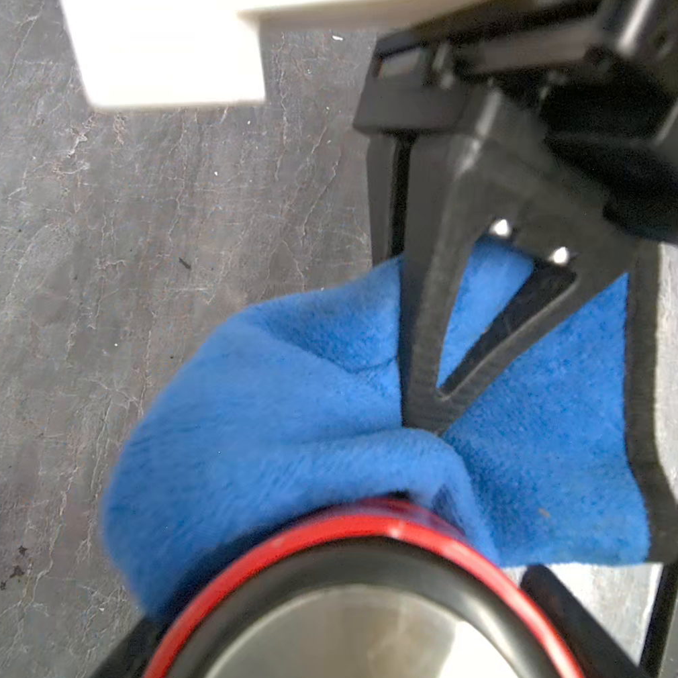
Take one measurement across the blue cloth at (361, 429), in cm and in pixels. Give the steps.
Real size ≈ 13.0 cm
Edge pixels: (120, 458), (623, 398)
Size in the image = √((623 − 120)² + (458 − 398)²) = 507 px
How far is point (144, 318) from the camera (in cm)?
31.6
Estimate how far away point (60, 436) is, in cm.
30.0
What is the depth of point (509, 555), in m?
0.129
